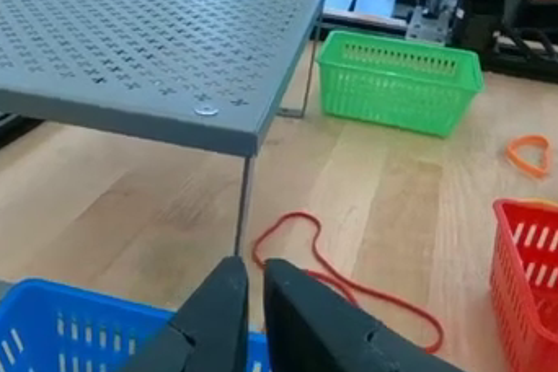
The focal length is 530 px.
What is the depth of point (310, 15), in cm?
34.1
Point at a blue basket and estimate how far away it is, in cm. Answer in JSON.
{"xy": [61, 333], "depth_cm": 23.8}
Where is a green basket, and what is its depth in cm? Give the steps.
Pixel: (397, 82)
Edge pixels: (320, 67), (472, 97)
Size in the image = √((472 − 320)² + (97 − 67)²) = 155 px
Physical size ≈ 13.8 cm
Depth = focal length × physical size / size in the image = 530 × 13.8 / 155 = 47.2 cm
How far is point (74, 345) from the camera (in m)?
0.24
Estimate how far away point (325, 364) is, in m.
0.07
